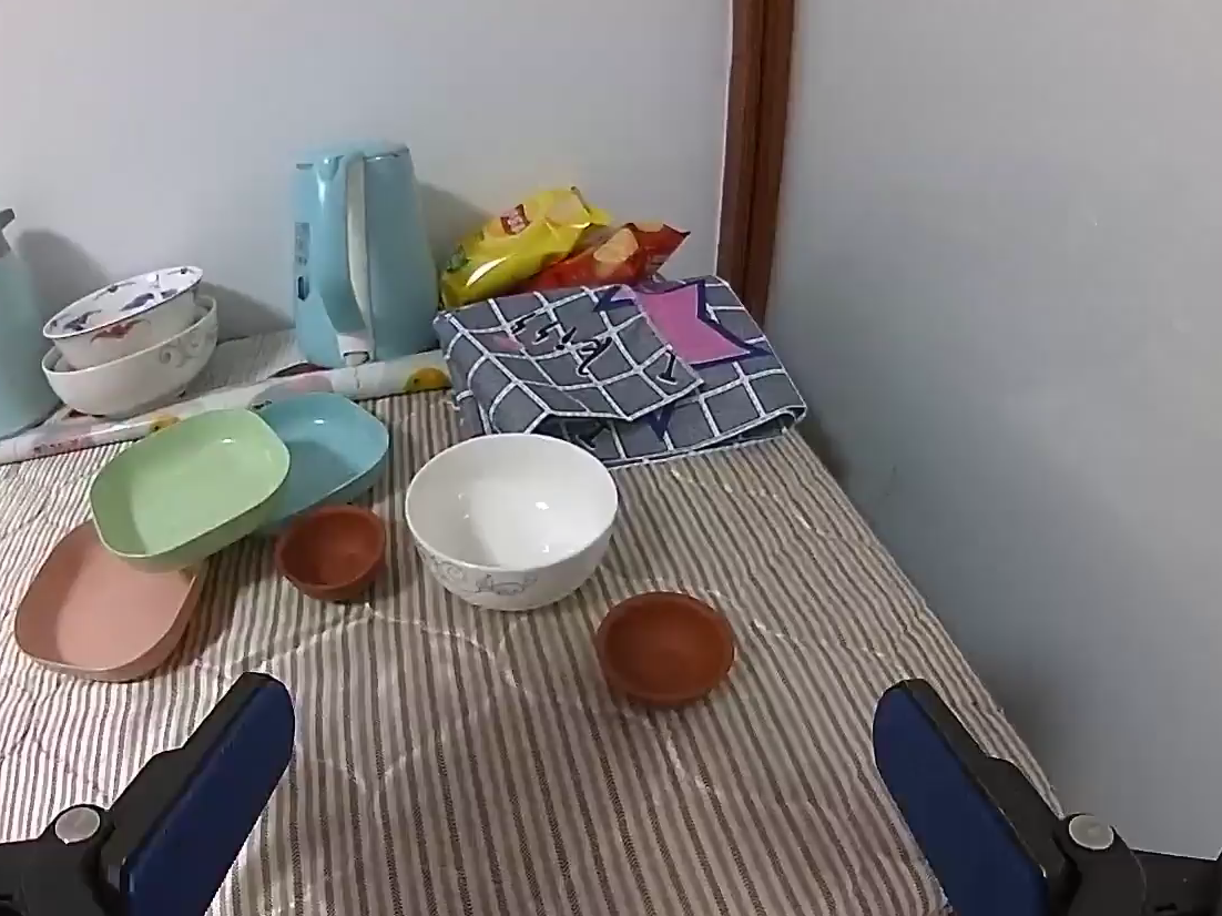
### If I flick the blue kettle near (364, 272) sideways toward whichever left-or-right border of the image is closest, does it go left or right?
left

### From the middle of the image, which direction, right or left, should a sideways sweep go so that it reaches the border having never met the blue kettle?
right

